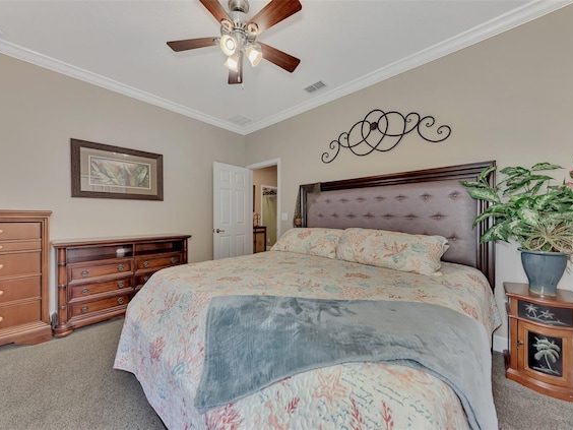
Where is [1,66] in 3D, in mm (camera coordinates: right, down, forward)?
(-2813, -1459, 2195)

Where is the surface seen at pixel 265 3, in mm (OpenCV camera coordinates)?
(-172, -1665, 1848)

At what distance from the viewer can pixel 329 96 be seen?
3236 millimetres

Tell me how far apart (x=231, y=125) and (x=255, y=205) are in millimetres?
2661

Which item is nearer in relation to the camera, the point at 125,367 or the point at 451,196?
the point at 125,367

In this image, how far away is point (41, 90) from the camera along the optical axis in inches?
94.8

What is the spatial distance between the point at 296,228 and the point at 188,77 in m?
2.31

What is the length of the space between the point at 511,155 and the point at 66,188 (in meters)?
4.46

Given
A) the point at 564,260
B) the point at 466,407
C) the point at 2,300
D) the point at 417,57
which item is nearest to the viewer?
the point at 466,407

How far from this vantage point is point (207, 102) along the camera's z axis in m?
3.39

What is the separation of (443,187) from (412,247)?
787mm

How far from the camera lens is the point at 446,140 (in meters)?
2.41

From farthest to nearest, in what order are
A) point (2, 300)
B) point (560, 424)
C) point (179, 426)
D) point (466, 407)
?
point (2, 300) → point (560, 424) → point (179, 426) → point (466, 407)

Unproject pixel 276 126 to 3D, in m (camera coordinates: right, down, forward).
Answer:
(-0.18, -1.49, 3.96)

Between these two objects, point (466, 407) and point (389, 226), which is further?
point (389, 226)

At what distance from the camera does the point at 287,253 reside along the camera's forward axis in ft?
8.96

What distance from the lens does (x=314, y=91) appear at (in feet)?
10.5

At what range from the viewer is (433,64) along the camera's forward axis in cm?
248

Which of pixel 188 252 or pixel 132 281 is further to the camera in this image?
pixel 188 252

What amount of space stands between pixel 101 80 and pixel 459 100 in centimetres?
399

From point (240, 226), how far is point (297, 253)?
184 cm

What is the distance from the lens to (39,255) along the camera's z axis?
7.00 feet

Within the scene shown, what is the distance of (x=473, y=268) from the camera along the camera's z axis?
6.87ft
